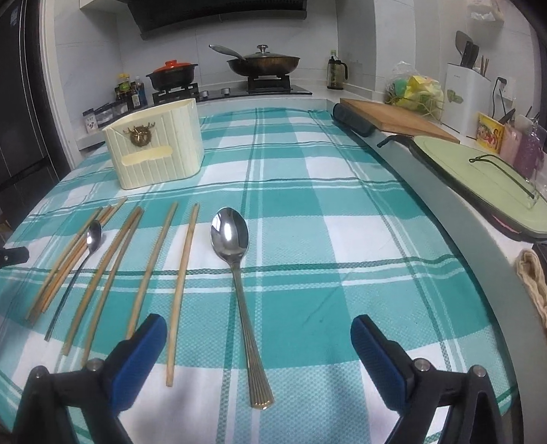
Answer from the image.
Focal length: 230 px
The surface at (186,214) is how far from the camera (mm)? 293
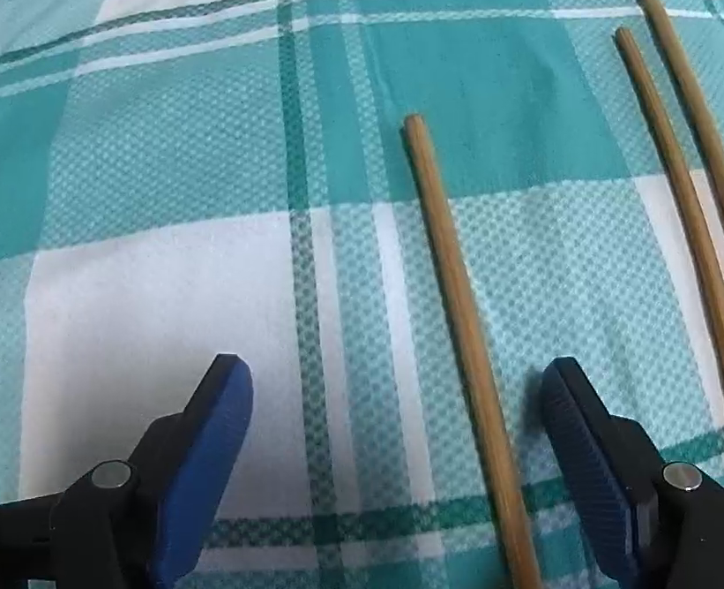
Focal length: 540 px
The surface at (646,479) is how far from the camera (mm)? 75
